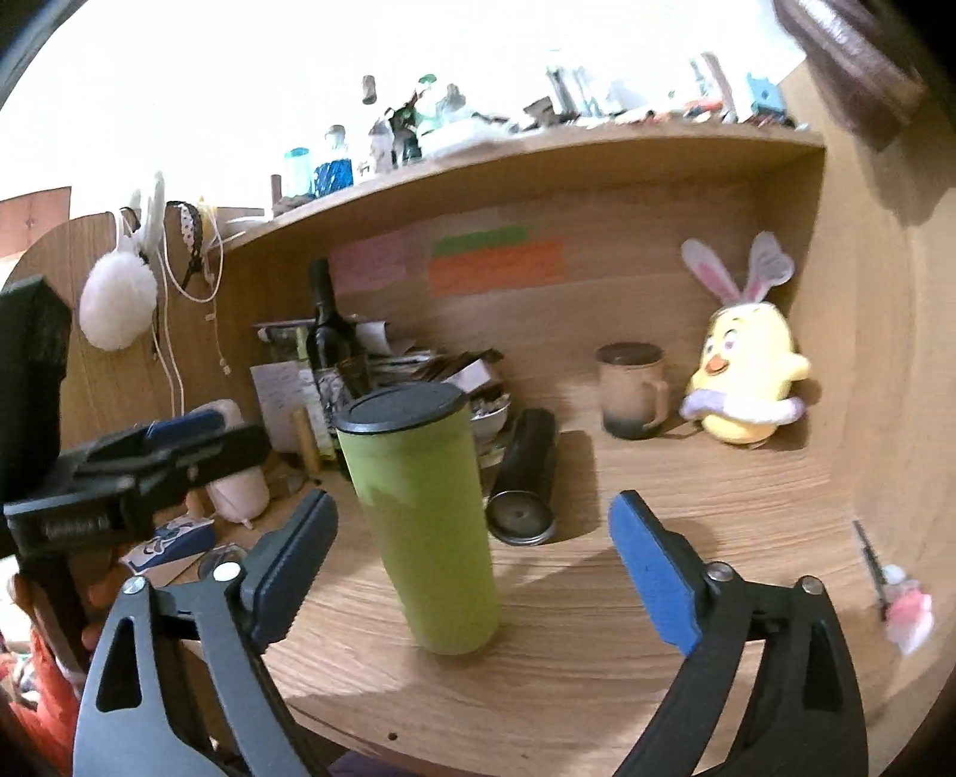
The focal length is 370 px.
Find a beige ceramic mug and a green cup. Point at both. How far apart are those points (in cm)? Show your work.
Beige ceramic mug: pixel (635, 392), depth: about 43.2 cm
Green cup: pixel (406, 435), depth: about 14.8 cm
Difference across the image: about 23.4 cm
Depth difference = 43.2 - 14.8 = 28.4 cm
Straight-line distance = sqrt(difference across the image^2 + depth difference^2) = sqrt(23.4^2 + 28.4^2) = 36.8 cm
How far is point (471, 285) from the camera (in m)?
0.546
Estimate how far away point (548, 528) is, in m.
0.311
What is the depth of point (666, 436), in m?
0.456
